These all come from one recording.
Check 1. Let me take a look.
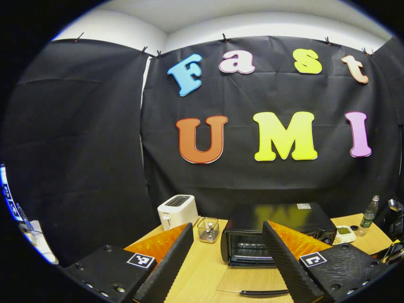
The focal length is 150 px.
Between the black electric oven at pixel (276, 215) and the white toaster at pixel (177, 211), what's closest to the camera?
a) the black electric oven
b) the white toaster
a
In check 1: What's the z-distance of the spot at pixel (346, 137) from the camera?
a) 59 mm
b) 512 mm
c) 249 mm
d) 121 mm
b
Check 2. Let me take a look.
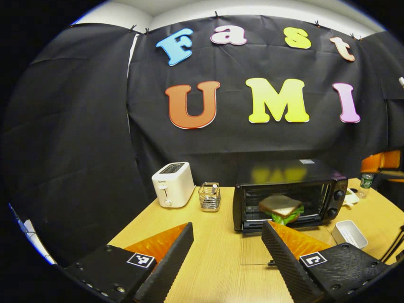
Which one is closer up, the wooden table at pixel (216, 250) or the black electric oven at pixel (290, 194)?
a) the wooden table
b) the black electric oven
a
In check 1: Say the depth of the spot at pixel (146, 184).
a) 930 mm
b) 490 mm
a
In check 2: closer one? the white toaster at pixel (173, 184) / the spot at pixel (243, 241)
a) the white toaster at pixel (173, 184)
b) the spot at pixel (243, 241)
b
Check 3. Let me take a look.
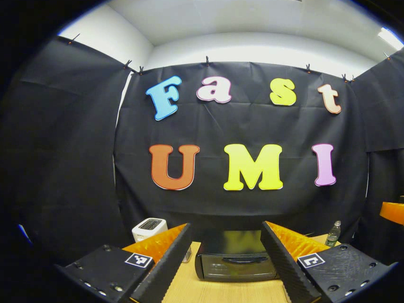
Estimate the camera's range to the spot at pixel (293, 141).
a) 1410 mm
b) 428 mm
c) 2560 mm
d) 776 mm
d
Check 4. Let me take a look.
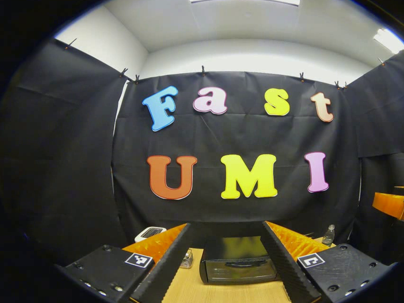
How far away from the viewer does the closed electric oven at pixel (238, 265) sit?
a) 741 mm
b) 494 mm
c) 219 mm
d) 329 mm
d
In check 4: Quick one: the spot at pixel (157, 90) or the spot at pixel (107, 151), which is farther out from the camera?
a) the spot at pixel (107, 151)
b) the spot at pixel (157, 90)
b
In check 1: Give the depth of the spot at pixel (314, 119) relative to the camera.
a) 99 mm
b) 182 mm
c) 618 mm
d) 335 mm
c
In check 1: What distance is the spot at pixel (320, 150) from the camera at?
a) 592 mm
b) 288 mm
a
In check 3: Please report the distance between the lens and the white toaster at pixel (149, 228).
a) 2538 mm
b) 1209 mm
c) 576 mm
c
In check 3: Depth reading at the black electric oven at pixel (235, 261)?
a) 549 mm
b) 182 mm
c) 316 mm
c
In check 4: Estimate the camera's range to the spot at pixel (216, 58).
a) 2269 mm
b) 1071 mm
b
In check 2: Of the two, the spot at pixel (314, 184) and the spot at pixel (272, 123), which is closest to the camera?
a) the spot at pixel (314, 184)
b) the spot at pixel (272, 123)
a
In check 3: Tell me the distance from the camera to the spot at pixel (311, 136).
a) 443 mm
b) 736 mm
b
